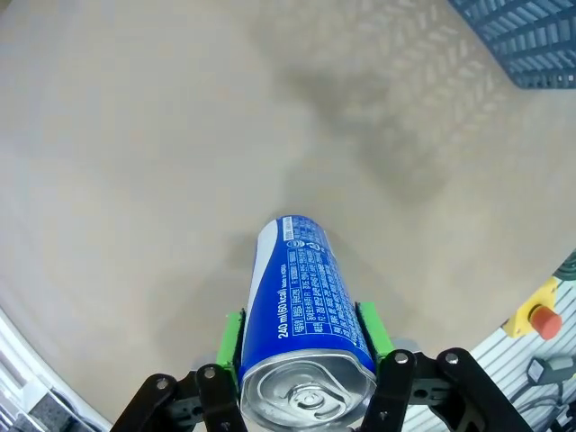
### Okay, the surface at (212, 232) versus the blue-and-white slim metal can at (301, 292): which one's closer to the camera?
the blue-and-white slim metal can at (301, 292)

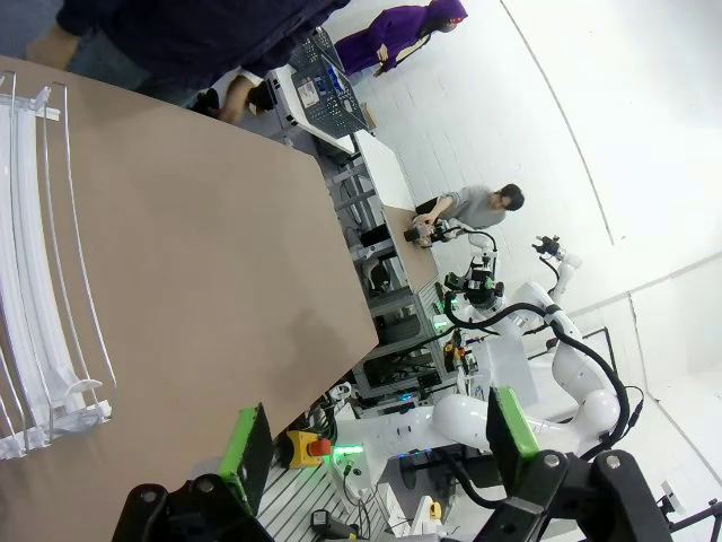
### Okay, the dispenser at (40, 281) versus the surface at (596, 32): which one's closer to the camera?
the dispenser at (40, 281)

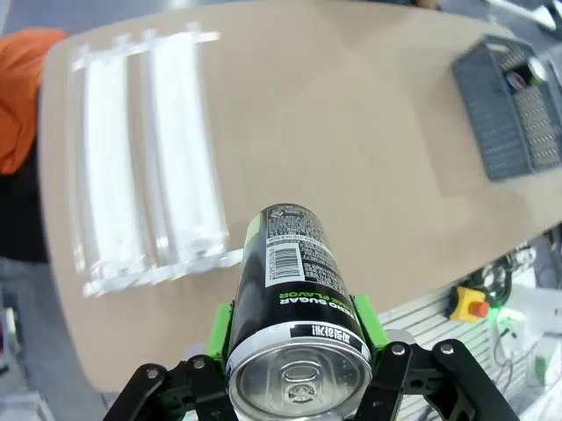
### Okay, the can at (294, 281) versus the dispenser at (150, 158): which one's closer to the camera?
the can

